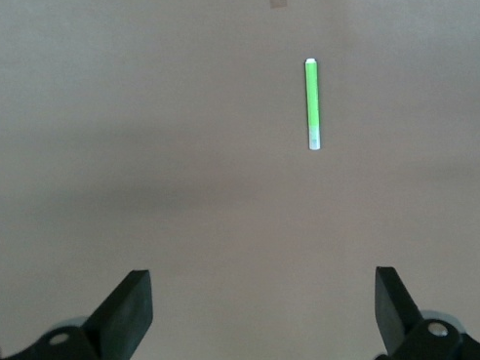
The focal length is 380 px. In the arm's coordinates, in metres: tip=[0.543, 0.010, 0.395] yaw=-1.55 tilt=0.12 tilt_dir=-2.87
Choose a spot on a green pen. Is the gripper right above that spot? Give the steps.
Green pen: pixel (310, 63)
Spot straight below the gripper: (274, 120)
Gap right in the picture ≈ 0.054 m
Gap up in the picture ≈ 0.081 m
Picture right, in the arm's axes = (cos(yaw), sin(yaw)) = (cos(-1.55), sin(-1.55)) = (0.021, -1.000)
Picture up, in the arm's axes = (-sin(yaw), cos(yaw)) = (1.000, 0.021)
Move = gap right × picture right + gap up × picture up = 0.054 × (0.021, -1.000) + 0.081 × (1.000, 0.021) = (0.082, -0.052) m
New position = tip + move = (0.543, 0.010) + (0.082, -0.052) = (0.625, -0.042) m
Length of the move = √(0.082² + (-0.052)²) = 0.097 m
Lined up (within 0.02 m)? 0.097 ≥ 0.02, so no
